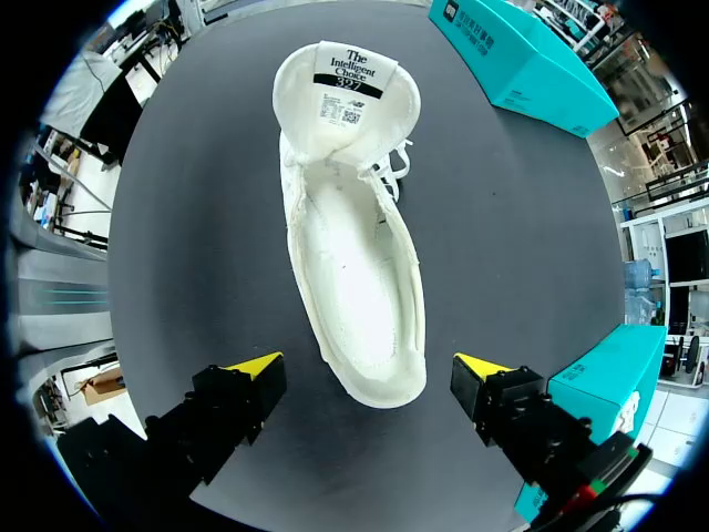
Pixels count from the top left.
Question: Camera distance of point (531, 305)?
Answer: 24.3 cm

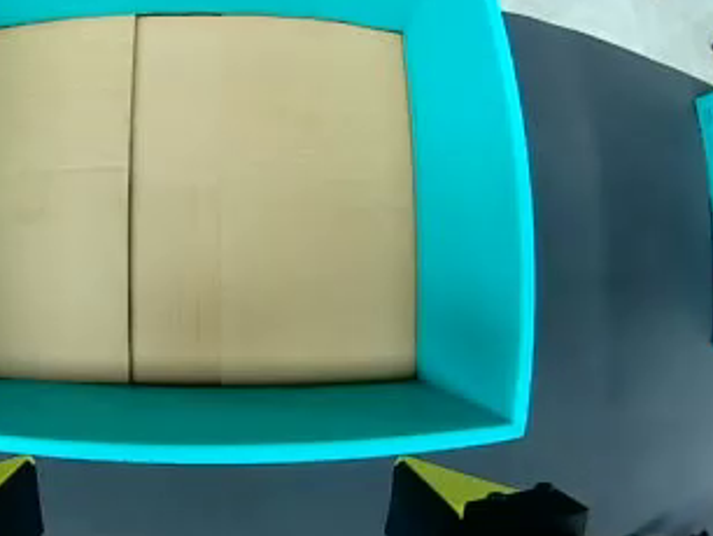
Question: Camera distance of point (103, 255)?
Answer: 30.5 cm

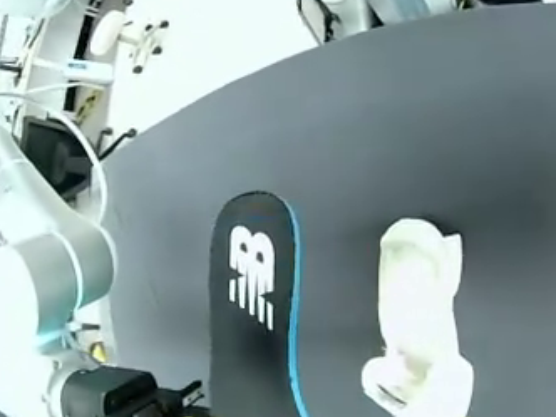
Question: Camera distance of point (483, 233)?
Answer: 37.8 cm

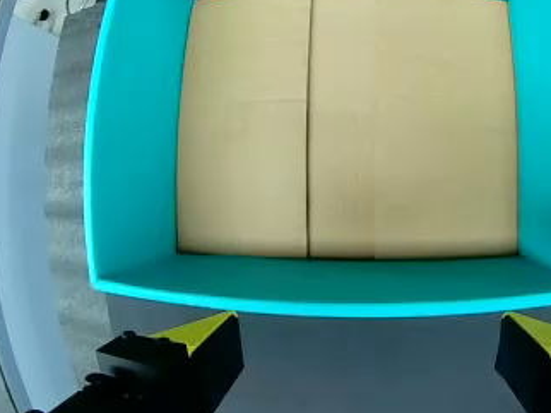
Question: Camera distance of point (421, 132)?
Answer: 31.6 cm

